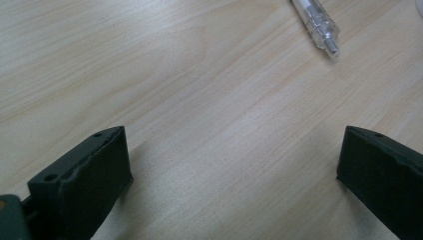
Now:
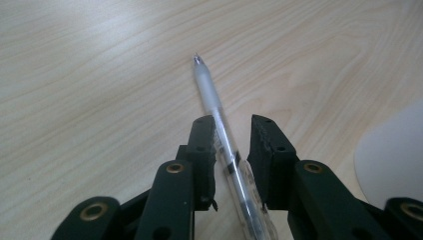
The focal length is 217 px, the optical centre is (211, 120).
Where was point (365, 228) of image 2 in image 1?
on the gripper
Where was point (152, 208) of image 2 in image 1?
on the gripper
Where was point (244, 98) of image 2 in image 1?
out of view
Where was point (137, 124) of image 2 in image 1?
out of view
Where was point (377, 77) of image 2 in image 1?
out of view
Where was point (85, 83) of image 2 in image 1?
out of view
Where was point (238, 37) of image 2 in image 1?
out of view
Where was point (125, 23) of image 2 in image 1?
out of view
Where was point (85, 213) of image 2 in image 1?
on the gripper
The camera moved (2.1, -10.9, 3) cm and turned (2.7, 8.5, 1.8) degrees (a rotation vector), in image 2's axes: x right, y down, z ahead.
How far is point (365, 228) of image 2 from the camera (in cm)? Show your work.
Same point in image 1: it moves with the camera, so can't triangulate
Depth by eye ~ 4.9 cm
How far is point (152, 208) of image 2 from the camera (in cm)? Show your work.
Same point in image 1: it moves with the camera, so can't triangulate
Depth by eye ~ 5.6 cm
